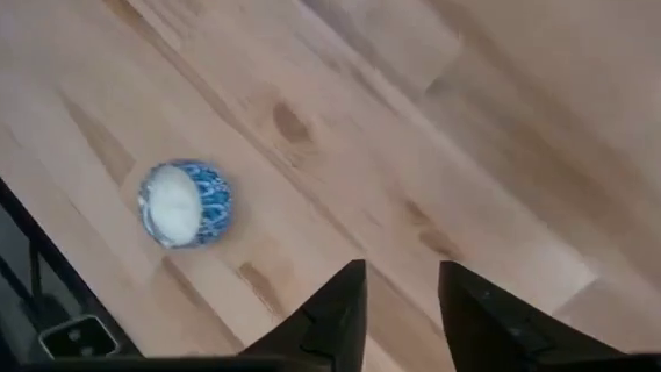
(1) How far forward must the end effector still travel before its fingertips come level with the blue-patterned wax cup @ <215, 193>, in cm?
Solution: 14.8 cm
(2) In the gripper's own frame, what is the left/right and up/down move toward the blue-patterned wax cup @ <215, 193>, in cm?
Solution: 11.9 cm left, then 2.4 cm down
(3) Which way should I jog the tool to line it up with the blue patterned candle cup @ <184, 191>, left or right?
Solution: Left
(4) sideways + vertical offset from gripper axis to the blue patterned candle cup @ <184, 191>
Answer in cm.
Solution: 13.9 cm left, then 2.1 cm down
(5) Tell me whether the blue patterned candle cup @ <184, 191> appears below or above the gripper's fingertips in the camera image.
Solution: Above
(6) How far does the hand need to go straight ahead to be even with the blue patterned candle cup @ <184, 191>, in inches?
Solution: 5.7 in
